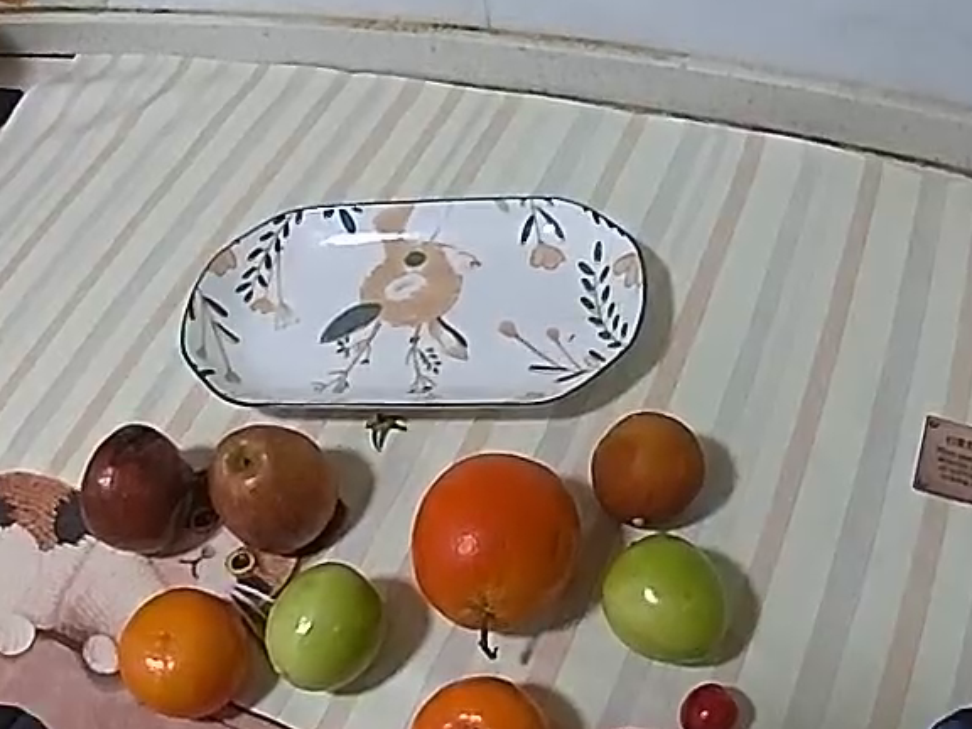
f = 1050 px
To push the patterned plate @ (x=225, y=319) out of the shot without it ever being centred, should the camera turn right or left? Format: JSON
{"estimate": "right"}
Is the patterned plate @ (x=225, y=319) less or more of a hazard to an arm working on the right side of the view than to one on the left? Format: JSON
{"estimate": "less"}
